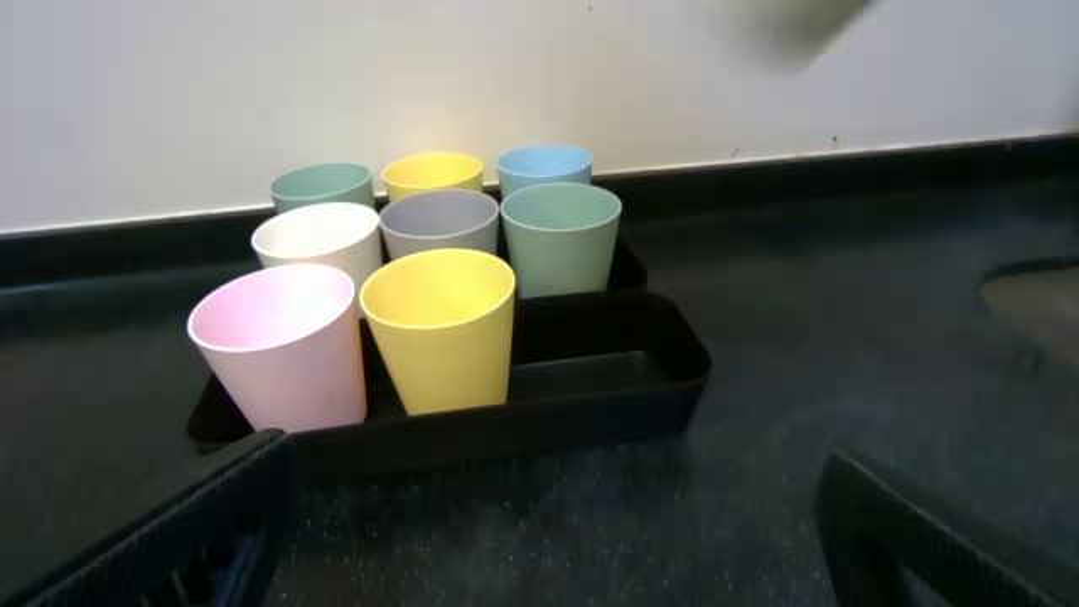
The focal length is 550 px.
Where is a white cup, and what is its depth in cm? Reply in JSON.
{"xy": [324, 235], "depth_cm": 34.9}
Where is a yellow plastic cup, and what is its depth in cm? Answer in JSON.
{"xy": [435, 297], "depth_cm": 29.6}
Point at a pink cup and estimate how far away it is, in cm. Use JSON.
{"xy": [272, 327], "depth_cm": 27.9}
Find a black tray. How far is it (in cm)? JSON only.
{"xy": [612, 361], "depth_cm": 33.8}
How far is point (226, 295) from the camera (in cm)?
26.3
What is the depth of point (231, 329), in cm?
26.1
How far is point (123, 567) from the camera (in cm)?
6.1
